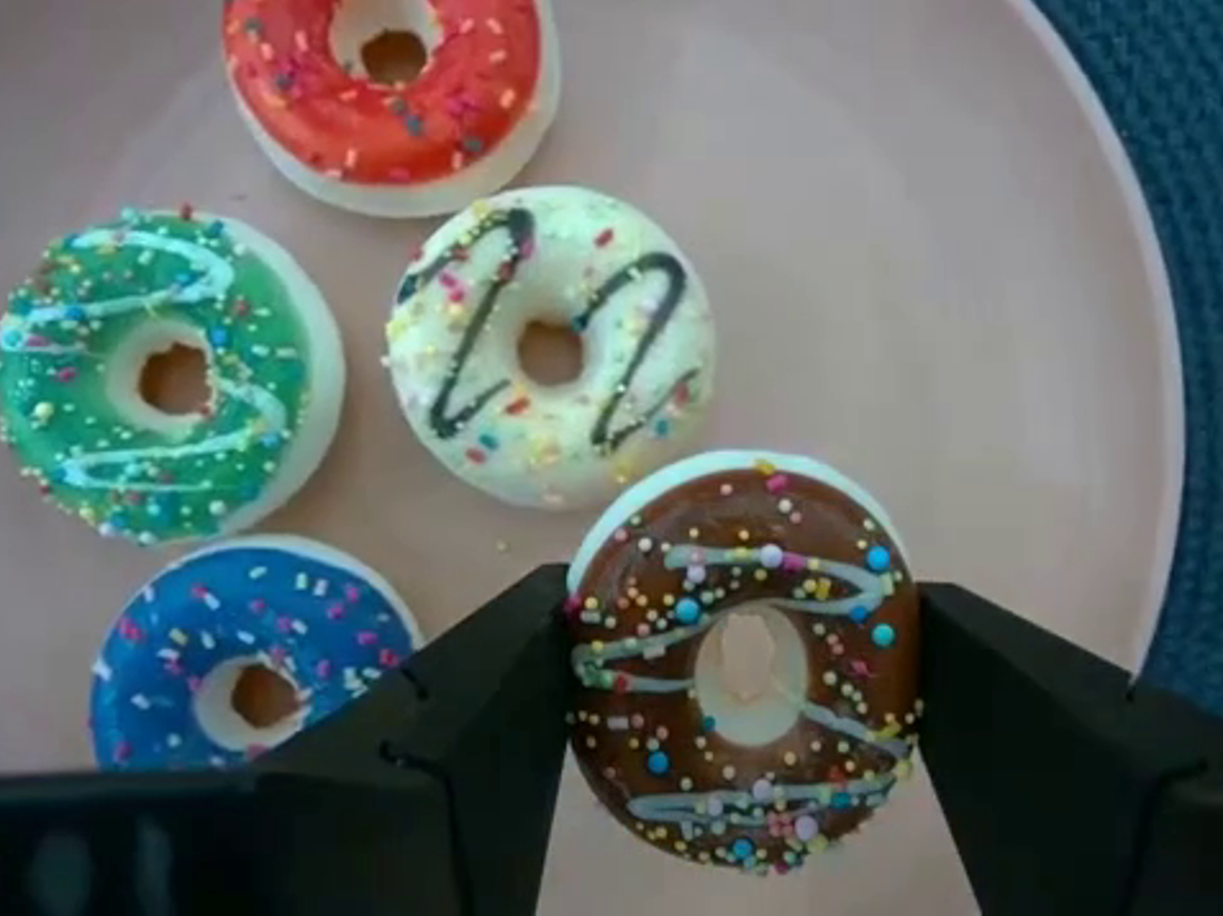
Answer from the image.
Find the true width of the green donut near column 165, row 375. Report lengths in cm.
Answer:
Maybe 4.7 cm.
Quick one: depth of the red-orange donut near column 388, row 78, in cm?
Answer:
Maybe 12.5 cm.
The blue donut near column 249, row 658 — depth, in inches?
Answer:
About 4.7 in from the camera.
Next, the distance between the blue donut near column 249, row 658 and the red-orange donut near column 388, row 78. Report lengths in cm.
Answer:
It's about 8.9 cm.
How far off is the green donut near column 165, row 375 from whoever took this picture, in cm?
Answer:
About 12.1 cm.
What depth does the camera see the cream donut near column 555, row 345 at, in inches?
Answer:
The camera is 5.0 in from the cream donut near column 555, row 345.
